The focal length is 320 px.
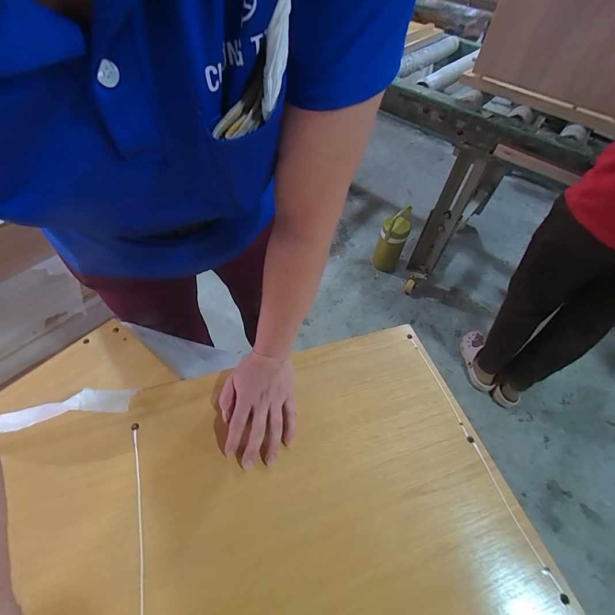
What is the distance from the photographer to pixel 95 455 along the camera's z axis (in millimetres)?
404

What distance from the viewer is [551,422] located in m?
1.137

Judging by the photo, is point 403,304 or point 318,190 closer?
point 318,190

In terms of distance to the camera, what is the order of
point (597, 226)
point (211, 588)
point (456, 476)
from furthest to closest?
point (597, 226), point (456, 476), point (211, 588)

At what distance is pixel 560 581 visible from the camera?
0.357 metres

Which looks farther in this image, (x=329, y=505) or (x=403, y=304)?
(x=403, y=304)

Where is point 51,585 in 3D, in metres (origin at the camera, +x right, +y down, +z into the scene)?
(-0.254, 0.275, 0.318)

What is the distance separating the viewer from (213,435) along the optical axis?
1.397ft

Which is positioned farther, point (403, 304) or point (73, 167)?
point (403, 304)

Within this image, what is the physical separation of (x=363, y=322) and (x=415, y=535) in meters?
1.001

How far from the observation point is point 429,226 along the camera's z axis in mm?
1233

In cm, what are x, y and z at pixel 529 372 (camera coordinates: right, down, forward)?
(73.7, 21.5, 106.6)

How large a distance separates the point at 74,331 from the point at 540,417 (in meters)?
1.599

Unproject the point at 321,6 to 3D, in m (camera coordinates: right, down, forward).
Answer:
(0.007, -0.153, 0.163)

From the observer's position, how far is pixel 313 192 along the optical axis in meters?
0.263

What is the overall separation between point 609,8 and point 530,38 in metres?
0.162

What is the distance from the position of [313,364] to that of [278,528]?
21.2 centimetres

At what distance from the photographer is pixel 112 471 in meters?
0.393

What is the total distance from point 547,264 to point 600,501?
815 millimetres

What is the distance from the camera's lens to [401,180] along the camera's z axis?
193.4cm

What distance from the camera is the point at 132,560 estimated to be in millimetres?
344

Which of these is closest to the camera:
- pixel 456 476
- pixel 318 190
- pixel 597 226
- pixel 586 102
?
pixel 318 190

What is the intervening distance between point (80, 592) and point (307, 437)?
27.6 centimetres
